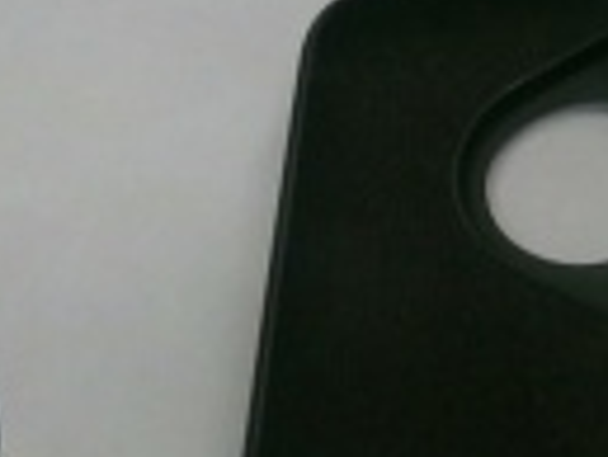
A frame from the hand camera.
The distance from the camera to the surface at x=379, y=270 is 143 millimetres.
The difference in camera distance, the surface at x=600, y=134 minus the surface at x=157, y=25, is -44 millimetres.
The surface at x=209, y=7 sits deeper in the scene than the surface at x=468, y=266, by 51 millimetres.
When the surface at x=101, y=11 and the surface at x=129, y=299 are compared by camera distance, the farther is the surface at x=101, y=11.
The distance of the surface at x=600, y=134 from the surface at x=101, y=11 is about 99 millimetres.
